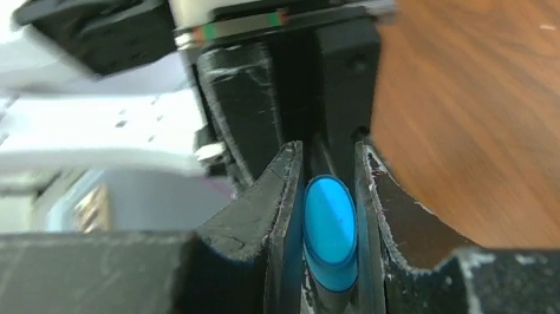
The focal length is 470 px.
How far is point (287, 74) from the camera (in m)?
0.172
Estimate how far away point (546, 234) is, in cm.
35.1
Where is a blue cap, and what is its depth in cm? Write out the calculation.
Pixel: (329, 204)
Opposite edges: (330, 176), (330, 289)
Size in pixels = 289 − 176 = 113 px
True size ≈ 3.0 cm
Distance from the camera = focal length × true size / size in pixels = 470 × 3.0 / 113 = 12.5 cm
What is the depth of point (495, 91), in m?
0.418
